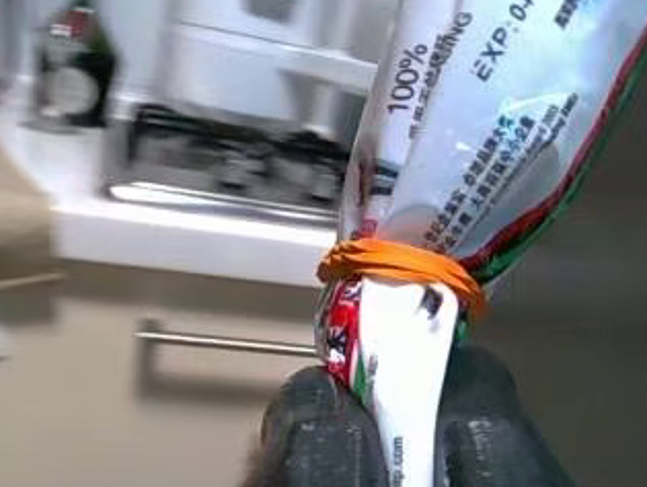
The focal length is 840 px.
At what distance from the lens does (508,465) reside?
0.07m

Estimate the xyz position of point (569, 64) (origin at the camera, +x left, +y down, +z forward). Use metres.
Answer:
(-0.027, -0.019, 0.092)

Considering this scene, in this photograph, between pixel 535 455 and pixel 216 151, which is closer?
pixel 535 455

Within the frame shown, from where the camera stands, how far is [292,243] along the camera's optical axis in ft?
2.05

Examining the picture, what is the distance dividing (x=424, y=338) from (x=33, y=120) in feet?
2.94

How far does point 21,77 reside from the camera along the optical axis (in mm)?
1051

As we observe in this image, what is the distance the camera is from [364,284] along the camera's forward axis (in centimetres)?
8.6

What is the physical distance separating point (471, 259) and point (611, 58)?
1.06 inches

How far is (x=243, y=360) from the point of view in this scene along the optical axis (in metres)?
0.65

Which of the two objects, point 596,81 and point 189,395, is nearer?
point 596,81

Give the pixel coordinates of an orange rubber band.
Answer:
[399,261]

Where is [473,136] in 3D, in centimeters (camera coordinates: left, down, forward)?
(-1.6, -1.1, 9.1)

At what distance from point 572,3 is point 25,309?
556mm

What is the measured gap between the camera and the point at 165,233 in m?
0.60

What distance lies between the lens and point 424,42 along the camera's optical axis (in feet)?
0.31

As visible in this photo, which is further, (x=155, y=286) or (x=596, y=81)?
(x=155, y=286)

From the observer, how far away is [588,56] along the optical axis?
0.303ft
